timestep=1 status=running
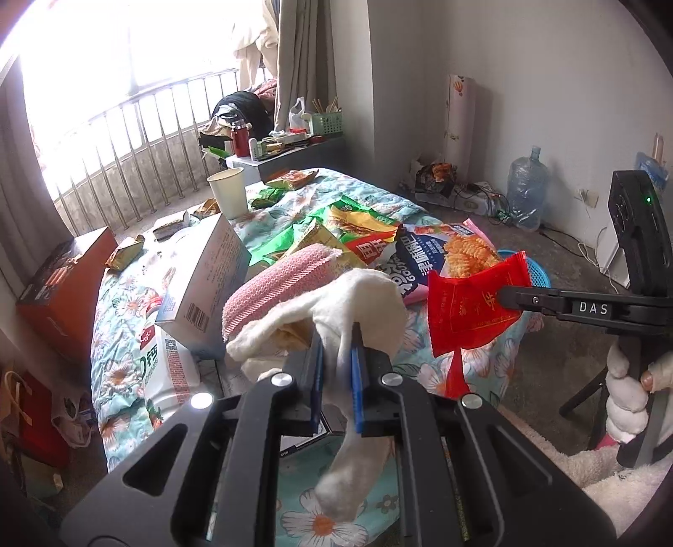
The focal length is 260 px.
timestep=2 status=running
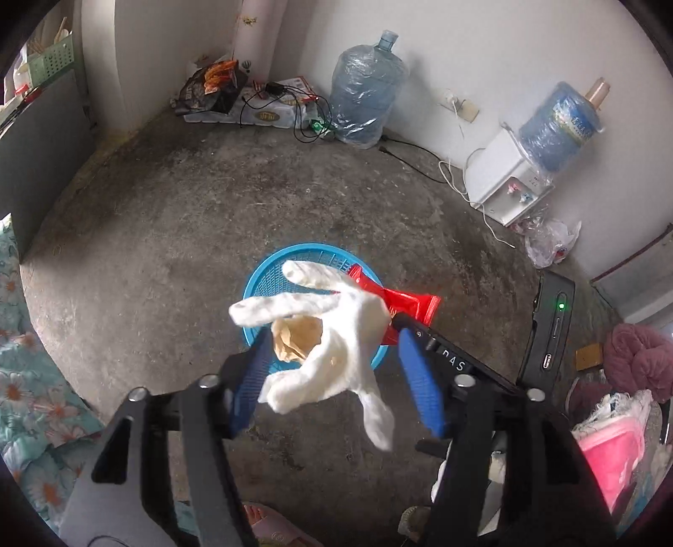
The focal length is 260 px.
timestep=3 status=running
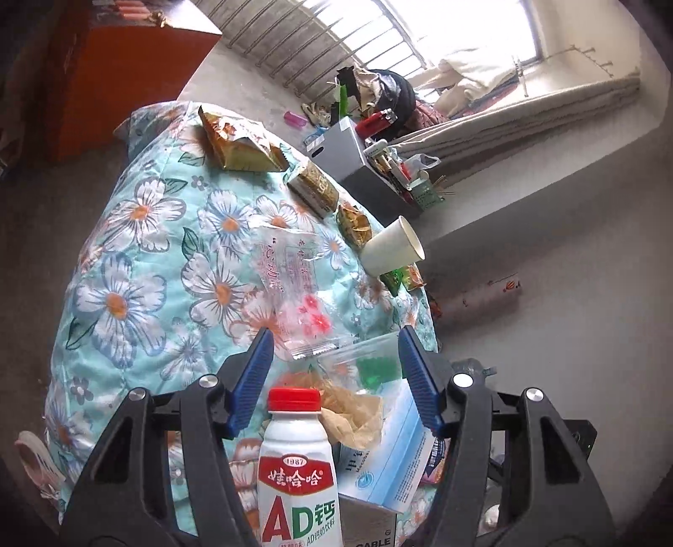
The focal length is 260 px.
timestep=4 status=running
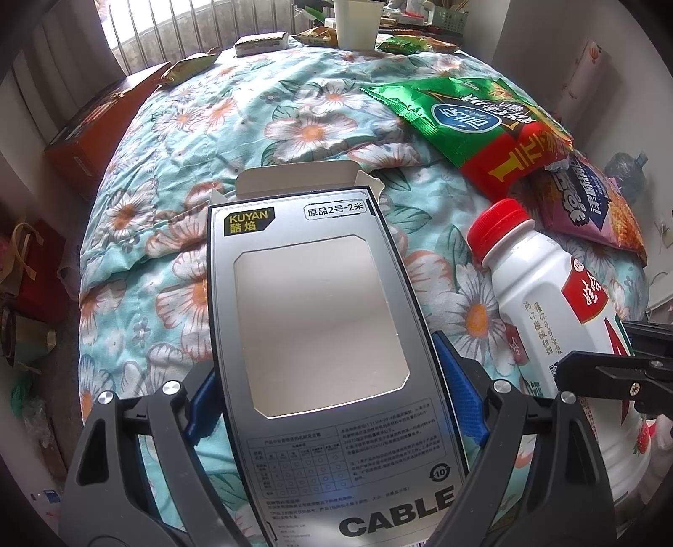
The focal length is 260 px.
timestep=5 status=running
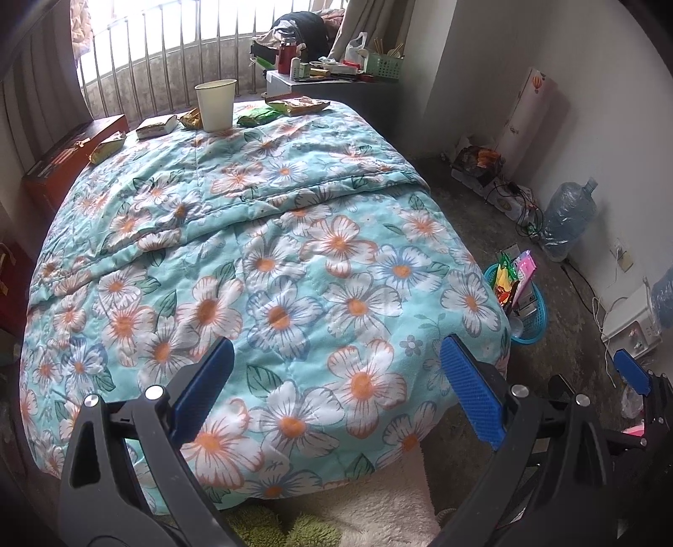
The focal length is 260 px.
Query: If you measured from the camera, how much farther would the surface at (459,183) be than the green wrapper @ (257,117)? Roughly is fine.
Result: Approx. 91 cm
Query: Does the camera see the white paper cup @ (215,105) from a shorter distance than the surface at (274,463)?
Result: No
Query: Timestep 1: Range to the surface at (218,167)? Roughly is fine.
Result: Approx. 213 cm
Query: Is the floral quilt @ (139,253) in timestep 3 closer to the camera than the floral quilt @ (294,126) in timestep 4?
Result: Yes
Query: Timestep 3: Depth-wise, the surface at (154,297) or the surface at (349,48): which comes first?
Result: The surface at (154,297)
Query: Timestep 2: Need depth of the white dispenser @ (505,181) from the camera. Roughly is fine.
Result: Approx. 88 cm
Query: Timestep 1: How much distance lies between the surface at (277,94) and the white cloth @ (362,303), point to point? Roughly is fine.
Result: Approx. 151 cm
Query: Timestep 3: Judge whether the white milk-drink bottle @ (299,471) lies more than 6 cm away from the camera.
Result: Yes
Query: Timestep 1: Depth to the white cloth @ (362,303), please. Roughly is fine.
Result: Approx. 13 cm
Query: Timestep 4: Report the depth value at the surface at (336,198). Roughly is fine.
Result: Approx. 12 cm
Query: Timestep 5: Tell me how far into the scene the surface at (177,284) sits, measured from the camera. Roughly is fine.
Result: Approx. 21 cm
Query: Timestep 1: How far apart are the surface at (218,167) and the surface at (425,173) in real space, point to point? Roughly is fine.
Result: Approx. 185 cm
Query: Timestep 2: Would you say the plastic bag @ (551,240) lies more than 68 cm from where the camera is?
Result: Yes
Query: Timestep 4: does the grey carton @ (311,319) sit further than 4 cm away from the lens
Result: Yes
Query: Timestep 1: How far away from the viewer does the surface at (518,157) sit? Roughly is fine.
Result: Approx. 124 cm
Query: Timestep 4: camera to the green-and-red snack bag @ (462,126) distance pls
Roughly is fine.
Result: Approx. 15 cm
